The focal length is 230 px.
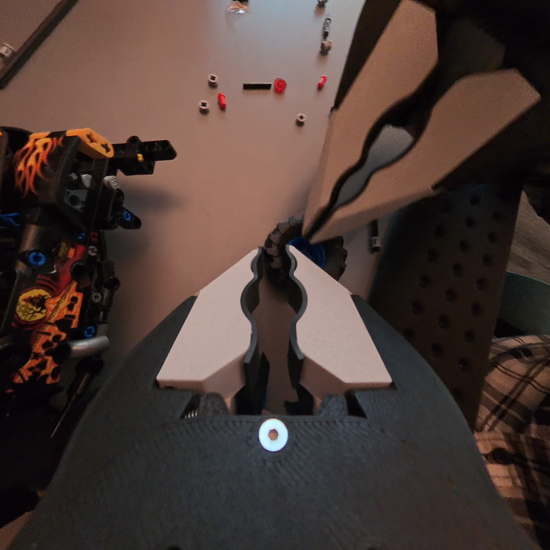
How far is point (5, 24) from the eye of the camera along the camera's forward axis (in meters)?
0.162

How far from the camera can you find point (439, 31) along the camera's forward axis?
0.093m

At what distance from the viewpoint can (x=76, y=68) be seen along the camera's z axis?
167 mm

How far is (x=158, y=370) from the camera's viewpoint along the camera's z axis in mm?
66

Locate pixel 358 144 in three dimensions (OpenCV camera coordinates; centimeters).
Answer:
(3.9, -6.1, 10.7)

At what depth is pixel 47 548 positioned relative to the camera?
36 millimetres

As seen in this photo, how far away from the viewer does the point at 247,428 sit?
0.050m

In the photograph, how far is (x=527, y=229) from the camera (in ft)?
3.907

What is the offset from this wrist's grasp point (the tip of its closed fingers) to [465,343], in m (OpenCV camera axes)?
(0.137, 0.065, 0.014)

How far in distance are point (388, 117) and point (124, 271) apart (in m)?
0.171

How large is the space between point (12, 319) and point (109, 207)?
67 mm

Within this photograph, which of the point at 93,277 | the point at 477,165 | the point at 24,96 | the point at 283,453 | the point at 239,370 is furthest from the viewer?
the point at 24,96

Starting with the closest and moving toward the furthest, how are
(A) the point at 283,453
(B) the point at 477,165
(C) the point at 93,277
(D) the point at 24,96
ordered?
1. (A) the point at 283,453
2. (B) the point at 477,165
3. (C) the point at 93,277
4. (D) the point at 24,96

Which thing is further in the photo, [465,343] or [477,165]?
[465,343]

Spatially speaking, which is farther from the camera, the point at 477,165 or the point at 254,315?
the point at 254,315

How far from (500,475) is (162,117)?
0.363 m

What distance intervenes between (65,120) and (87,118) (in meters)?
0.014

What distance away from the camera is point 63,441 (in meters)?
0.094

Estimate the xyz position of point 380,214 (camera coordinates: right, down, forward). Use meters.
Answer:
(0.054, -0.031, 0.118)

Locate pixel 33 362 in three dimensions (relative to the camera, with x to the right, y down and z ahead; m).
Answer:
(-0.082, 0.030, 0.079)

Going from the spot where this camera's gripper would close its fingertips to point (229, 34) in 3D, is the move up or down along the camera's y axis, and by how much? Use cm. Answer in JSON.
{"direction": "up", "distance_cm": 19.0}

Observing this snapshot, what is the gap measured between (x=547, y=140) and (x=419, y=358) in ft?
0.309

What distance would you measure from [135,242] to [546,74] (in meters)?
0.207

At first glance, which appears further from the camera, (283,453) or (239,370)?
(239,370)

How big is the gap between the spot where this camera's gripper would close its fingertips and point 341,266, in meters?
0.045

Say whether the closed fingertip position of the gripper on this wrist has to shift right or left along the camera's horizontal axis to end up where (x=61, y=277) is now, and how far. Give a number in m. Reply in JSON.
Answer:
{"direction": "left", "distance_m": 0.082}

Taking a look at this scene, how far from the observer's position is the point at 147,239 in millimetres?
156
